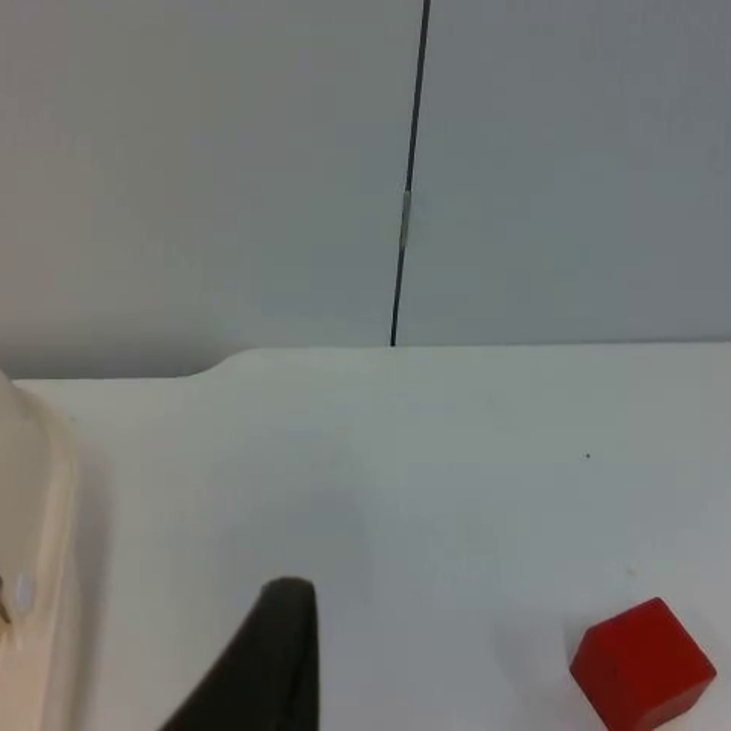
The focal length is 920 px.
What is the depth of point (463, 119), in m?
0.559
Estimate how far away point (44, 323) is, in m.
0.670
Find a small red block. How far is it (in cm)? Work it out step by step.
Location: (641, 670)
Endpoints: (589, 701), (688, 635)
Size in the image = sqrt((688 - 589)^2 + (701 - 635)^2) = 119 px
Physical size: about 6.6 cm
Distance = focal length * physical size / size in the image = 920 * 6.6 / 119 = 51.0 cm
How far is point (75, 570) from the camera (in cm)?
52.3
